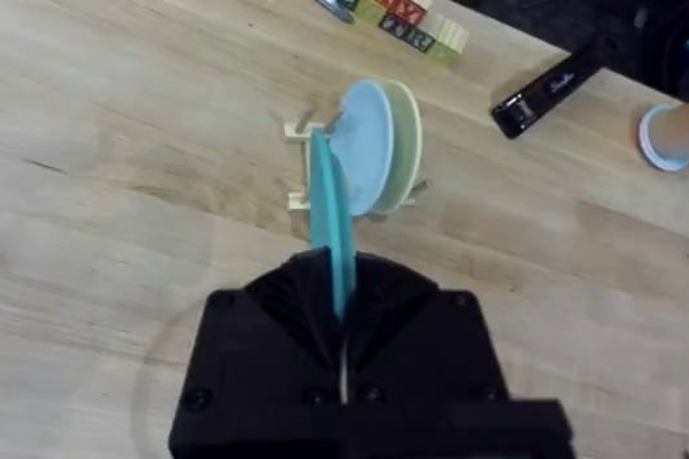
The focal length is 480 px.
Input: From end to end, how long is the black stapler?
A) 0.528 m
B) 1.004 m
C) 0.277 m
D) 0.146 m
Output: D
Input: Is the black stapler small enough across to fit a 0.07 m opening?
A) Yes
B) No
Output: A
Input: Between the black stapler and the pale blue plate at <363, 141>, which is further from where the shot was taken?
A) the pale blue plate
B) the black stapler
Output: B
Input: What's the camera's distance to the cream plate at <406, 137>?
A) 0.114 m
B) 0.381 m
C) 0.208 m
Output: B
